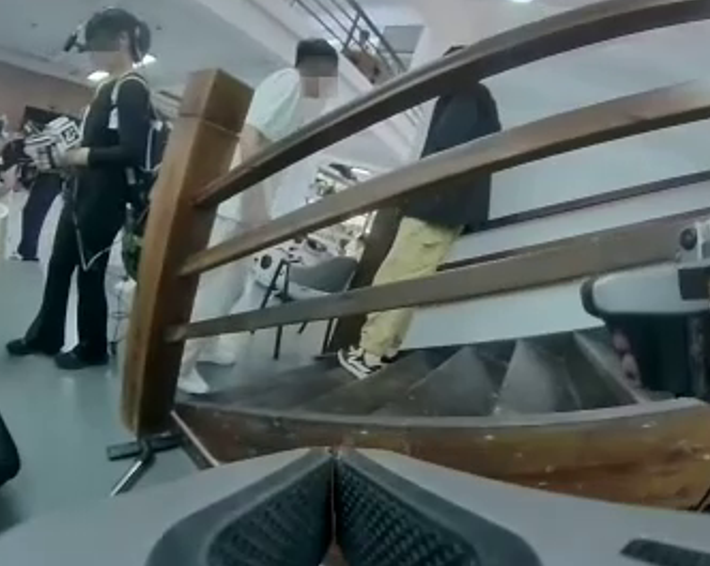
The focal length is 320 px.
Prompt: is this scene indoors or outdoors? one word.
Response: indoors

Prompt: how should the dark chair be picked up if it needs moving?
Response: grip it firmly by its frame and lift it upright, keeping its legs clear of people and railings.

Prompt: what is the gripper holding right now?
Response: nothing, it looks empty

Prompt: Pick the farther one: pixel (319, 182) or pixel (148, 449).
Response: pixel (319, 182)

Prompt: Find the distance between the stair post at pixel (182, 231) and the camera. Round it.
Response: 0.9 meters

